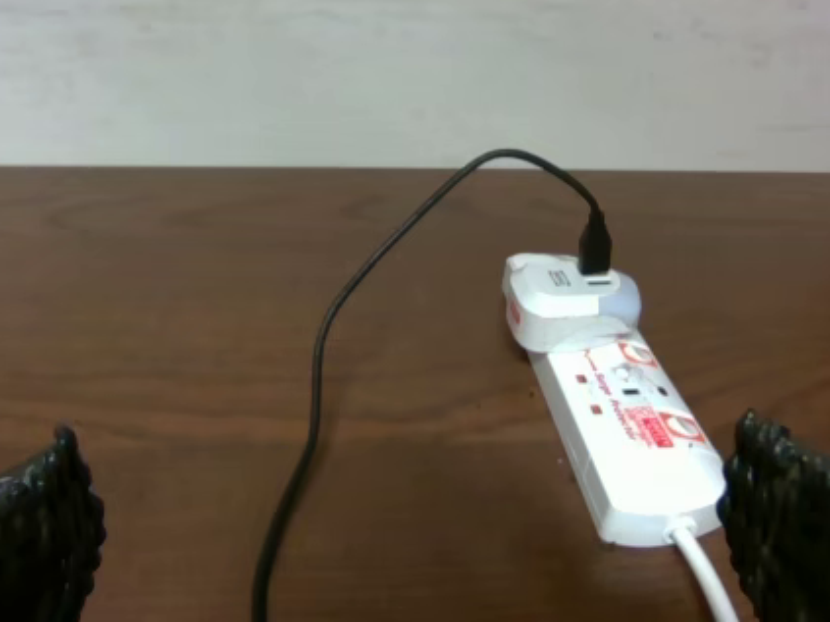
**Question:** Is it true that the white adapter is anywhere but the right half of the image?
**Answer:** No

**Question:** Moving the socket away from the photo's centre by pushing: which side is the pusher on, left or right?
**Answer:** Left

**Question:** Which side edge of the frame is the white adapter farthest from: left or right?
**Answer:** Left

